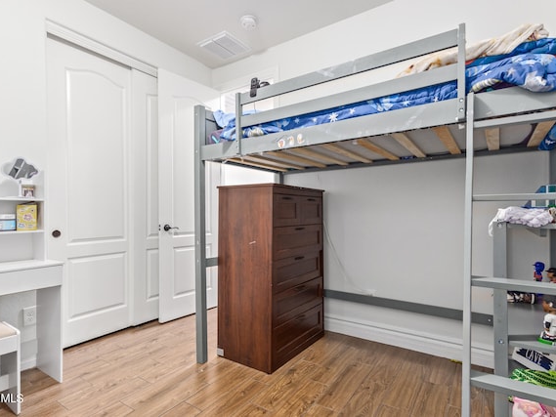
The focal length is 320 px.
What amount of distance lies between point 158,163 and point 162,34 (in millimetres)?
1250

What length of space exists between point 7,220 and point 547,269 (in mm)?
3460

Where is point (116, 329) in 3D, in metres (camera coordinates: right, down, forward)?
(-1.45, 1.09, 2.85)

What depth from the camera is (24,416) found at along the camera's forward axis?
166cm

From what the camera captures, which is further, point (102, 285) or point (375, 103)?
point (102, 285)

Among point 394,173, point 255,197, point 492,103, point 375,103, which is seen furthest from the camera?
point 394,173

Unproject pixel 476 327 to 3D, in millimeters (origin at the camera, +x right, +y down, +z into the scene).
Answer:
(1419, 855, 2364)

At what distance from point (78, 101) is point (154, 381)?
2236 millimetres

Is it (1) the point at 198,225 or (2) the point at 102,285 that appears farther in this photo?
(2) the point at 102,285

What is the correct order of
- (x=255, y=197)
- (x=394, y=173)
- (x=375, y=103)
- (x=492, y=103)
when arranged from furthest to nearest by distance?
(x=394, y=173), (x=255, y=197), (x=375, y=103), (x=492, y=103)

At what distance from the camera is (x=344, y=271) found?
292 centimetres

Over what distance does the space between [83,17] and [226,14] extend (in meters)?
1.16

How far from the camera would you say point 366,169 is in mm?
2794

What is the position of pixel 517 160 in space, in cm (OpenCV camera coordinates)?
(160, -32, 221)

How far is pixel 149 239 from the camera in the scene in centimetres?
311

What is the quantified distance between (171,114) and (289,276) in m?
2.01

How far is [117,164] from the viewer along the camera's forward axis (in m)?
2.88

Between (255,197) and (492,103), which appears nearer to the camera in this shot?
(492,103)

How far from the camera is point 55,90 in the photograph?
2.46m

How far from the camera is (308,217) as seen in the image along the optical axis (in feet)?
8.69

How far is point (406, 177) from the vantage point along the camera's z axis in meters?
2.62

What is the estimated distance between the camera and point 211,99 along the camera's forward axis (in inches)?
143

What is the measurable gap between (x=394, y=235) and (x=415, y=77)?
1.48 meters
